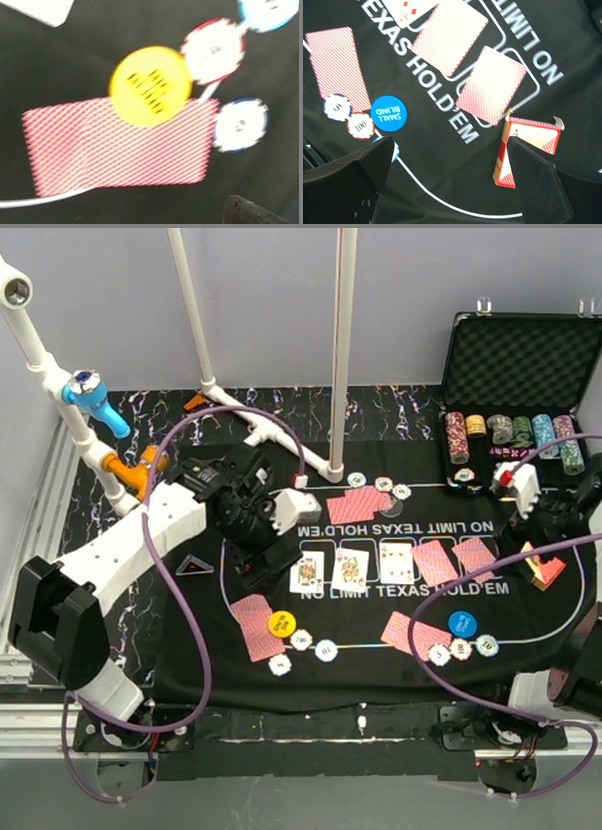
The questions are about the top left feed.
Measured across, the yellow button seen at <150, 86> comes to 0.052 metres.
Measured from the camera, the yellow button seen at <150, 86> is 0.253 metres away.
